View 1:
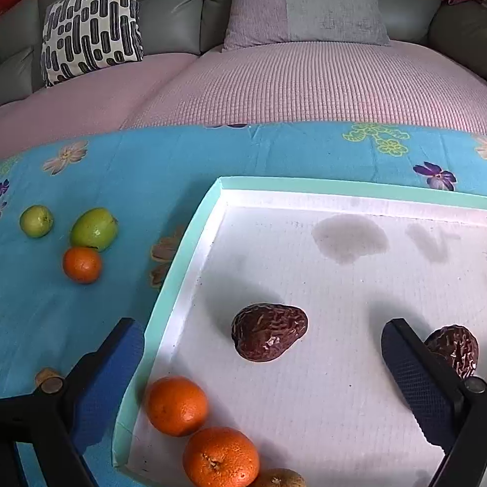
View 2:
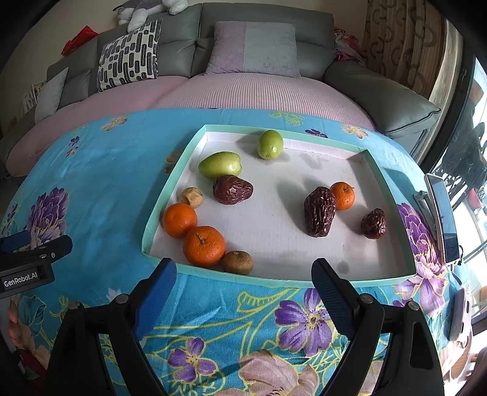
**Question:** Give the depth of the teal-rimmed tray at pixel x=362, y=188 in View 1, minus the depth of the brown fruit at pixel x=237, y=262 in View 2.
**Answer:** 3.3 in.

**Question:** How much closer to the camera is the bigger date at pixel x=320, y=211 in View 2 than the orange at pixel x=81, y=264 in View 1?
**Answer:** 1.4 in.

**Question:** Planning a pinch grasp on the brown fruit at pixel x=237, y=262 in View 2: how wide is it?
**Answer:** Roughly 1.1 in.

